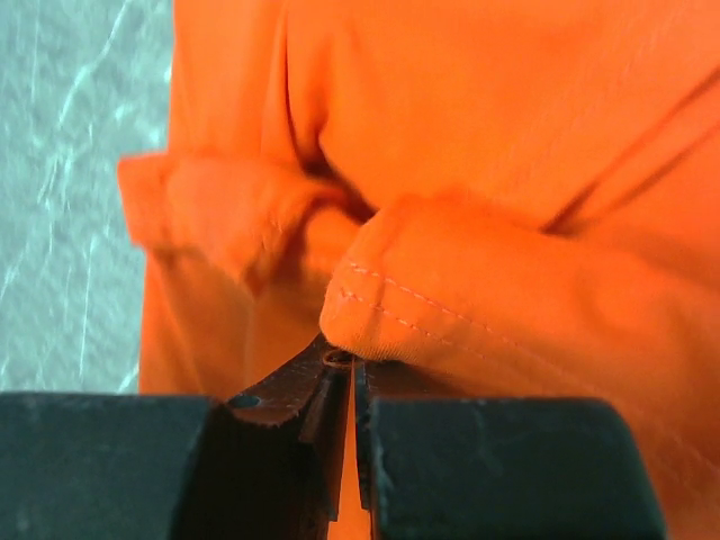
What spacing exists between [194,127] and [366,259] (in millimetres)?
105

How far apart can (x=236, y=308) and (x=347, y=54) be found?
103mm

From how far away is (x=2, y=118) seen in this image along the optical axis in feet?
0.939

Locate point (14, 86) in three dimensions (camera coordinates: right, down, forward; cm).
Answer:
(-22.0, -11.3, 27.1)

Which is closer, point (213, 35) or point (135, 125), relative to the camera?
point (213, 35)

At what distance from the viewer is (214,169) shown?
0.148 meters

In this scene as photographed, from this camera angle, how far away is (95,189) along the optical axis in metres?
0.237

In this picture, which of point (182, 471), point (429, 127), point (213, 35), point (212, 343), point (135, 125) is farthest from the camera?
point (135, 125)

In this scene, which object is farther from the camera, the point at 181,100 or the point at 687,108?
the point at 181,100

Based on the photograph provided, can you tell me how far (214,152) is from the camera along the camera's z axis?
160 mm

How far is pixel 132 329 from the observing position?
9.26 inches

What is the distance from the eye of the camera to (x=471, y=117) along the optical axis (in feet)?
0.379

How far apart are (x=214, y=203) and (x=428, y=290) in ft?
0.270

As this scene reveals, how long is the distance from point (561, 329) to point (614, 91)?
0.175 ft

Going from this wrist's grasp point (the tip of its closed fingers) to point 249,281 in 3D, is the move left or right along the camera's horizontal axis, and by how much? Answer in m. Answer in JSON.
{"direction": "left", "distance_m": 0.034}

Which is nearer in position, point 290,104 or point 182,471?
point 182,471

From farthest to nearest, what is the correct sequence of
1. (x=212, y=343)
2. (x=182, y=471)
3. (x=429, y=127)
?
(x=212, y=343)
(x=429, y=127)
(x=182, y=471)

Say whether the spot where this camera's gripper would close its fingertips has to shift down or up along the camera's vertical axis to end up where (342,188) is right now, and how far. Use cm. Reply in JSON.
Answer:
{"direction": "up", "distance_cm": 4.3}

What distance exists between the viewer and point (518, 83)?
0.355 feet

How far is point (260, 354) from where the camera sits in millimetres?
166

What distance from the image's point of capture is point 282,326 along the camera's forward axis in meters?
0.157

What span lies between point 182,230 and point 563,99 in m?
0.130

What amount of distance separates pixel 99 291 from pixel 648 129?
26.7cm

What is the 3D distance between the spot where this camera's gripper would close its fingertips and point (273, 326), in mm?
31

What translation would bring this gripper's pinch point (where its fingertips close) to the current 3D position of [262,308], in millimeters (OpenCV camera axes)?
(-33, -4, 9)

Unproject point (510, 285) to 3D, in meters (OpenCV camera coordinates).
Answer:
(0.031, 0.004, 0.099)

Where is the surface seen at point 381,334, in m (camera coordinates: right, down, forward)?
(0.003, 0.016, 0.103)
